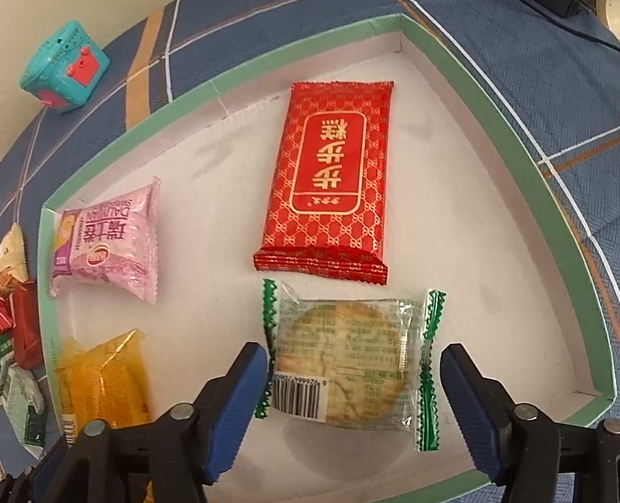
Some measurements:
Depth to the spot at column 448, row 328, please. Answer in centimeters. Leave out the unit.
12.7
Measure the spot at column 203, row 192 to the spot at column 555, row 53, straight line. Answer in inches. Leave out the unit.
10.3
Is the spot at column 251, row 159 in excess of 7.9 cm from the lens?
Yep.
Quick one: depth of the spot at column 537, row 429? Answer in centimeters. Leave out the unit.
5.6
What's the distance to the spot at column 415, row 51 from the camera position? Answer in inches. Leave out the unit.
6.3
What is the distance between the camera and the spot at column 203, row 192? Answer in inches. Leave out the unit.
7.0
